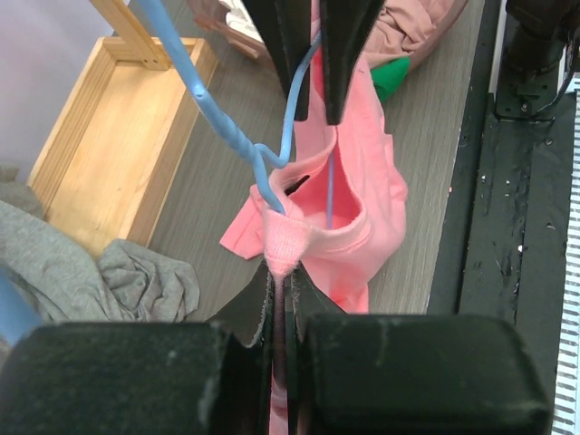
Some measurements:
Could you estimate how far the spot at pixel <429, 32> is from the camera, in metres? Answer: Its depth is about 0.491 m.
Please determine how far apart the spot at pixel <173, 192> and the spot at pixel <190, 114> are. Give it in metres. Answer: About 0.137 m apart.
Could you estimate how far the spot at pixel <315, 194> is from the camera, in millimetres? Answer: Roughly 197 mm.
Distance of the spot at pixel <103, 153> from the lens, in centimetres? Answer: About 62.8 cm.
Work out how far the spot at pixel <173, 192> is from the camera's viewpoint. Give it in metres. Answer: Estimated at 0.569 m.
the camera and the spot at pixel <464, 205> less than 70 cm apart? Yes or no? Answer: Yes
